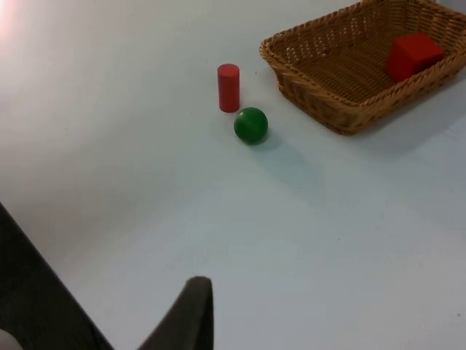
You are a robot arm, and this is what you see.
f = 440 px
Does the ball fit in 0.7 inches of space side to side? (yes/no)
Answer:
No
I'd like to know the width of the cylinder. A rough figure will do.
Answer:
1 inch
What's the z-distance of the ball from the camera? A rough figure will do.
Answer:
21 inches
